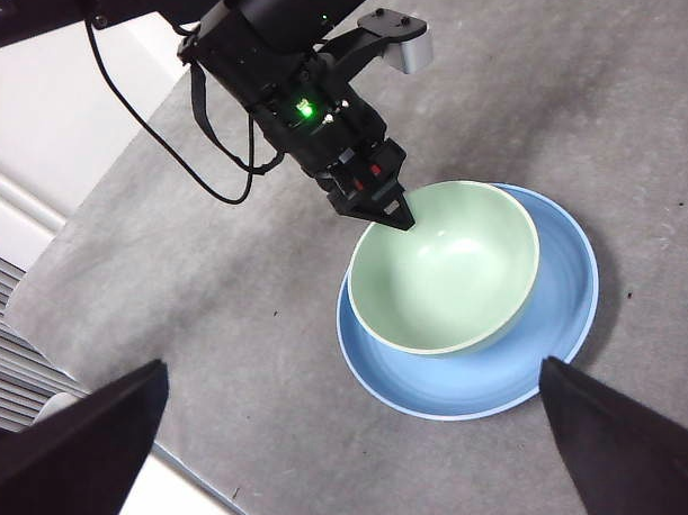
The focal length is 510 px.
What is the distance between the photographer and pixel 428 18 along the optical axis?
623 millimetres

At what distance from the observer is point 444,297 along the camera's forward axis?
1.291 ft

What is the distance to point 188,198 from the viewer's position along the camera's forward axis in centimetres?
66.1

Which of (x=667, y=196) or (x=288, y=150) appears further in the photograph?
(x=667, y=196)

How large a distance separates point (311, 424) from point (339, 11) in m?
0.298

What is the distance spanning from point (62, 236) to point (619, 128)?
2.404 ft

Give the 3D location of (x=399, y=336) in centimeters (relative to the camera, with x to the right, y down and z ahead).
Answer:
(4.0, 5.8, 36.8)

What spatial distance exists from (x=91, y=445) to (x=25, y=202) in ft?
4.569

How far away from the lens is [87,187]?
4.377ft

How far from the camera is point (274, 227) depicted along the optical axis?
1.814 ft

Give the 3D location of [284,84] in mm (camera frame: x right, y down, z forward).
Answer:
(-35, -103, 302)

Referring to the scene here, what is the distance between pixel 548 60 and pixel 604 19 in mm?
64

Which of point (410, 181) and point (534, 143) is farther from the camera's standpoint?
point (410, 181)

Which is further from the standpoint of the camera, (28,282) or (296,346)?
(28,282)

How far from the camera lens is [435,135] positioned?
0.511 meters

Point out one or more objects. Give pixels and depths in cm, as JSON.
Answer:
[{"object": "plate", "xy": [564, 312], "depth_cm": 35.4}, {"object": "bowl", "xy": [446, 265], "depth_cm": 40.6}]

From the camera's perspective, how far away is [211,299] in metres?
0.539

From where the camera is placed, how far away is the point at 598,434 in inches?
3.79
